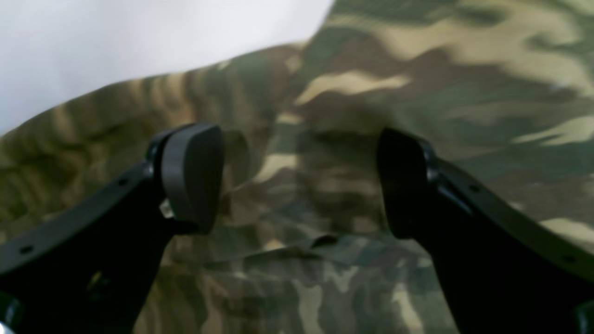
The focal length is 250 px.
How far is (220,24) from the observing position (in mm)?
141

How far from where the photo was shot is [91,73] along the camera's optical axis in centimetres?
16.5

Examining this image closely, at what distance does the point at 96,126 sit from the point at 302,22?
118 mm

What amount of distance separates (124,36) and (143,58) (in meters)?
0.017

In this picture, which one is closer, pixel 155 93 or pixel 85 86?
pixel 155 93

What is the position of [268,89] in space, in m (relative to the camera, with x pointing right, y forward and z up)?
(-0.013, 0.115, 0.035)

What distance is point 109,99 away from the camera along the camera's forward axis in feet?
0.405

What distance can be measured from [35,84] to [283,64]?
0.622ft

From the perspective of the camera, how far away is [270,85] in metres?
0.115

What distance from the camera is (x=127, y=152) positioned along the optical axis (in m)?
0.132

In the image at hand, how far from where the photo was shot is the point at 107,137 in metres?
0.129

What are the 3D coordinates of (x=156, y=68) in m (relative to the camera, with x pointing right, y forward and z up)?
(-0.087, 0.155, 0.061)

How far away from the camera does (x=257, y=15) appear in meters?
0.137

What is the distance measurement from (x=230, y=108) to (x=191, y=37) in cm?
6.2

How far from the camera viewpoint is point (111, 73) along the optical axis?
162 millimetres
